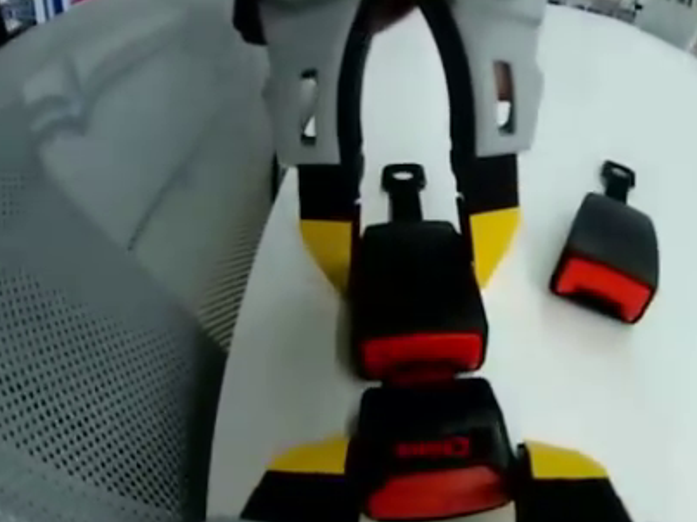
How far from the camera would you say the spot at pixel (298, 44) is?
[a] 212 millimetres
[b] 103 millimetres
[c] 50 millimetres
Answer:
b
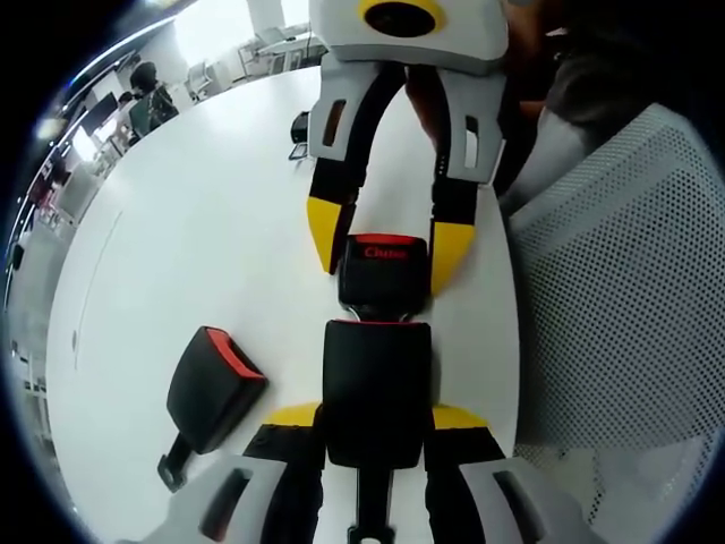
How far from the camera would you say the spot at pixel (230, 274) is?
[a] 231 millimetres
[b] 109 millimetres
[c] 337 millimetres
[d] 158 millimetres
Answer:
d
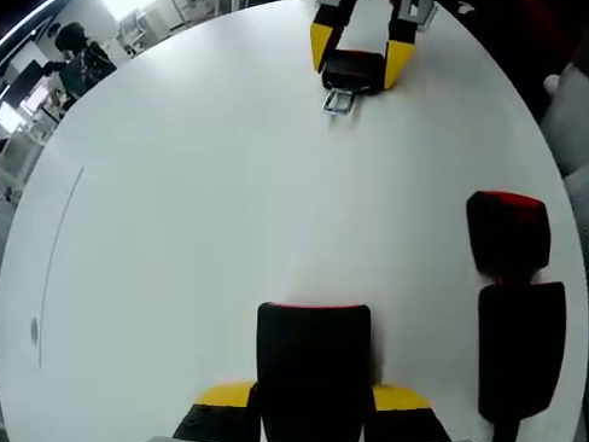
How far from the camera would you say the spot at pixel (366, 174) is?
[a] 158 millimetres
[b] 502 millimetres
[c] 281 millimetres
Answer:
a
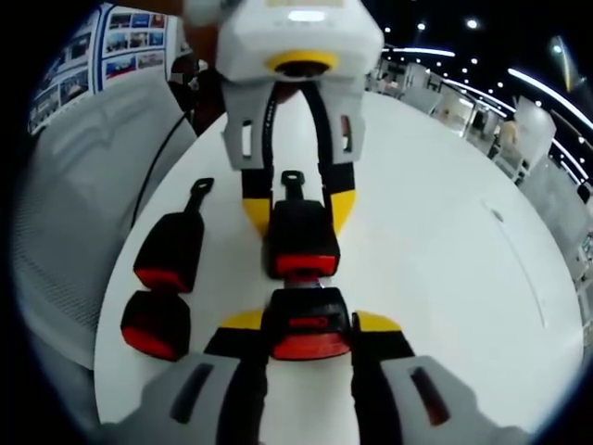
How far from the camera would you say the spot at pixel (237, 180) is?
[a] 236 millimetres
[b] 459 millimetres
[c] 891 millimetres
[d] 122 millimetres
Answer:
a
